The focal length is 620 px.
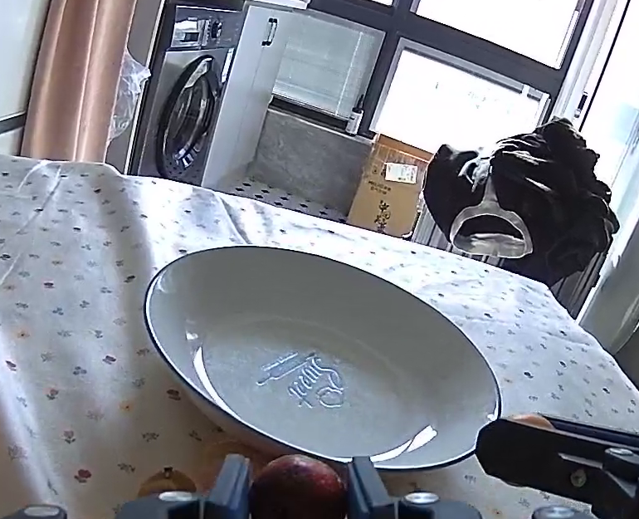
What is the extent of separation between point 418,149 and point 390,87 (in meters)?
0.400

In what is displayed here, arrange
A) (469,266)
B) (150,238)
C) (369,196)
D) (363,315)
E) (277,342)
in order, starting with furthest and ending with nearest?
(369,196) > (469,266) > (150,238) > (363,315) > (277,342)

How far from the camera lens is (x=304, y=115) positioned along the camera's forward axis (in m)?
2.980

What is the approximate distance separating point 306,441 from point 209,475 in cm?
5.9

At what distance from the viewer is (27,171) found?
517 millimetres

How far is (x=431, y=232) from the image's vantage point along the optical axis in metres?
1.420

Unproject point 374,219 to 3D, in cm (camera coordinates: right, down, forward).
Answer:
(23.8, -17.3, 266.3)

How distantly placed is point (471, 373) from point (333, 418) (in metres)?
0.095

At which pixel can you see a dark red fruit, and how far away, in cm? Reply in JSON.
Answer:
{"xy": [296, 501], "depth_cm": 12.2}

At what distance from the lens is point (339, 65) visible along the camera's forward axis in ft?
9.605

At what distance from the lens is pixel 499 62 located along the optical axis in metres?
2.698

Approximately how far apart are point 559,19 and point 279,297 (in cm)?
267.4

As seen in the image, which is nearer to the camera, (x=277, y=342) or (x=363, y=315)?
(x=277, y=342)

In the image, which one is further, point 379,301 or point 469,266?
point 469,266

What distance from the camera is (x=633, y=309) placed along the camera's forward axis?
1.334 metres

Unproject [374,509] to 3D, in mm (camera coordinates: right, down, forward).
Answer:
(10, 44, 103)

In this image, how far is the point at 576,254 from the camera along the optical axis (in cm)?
125.8

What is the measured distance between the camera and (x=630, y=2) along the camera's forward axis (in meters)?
1.970
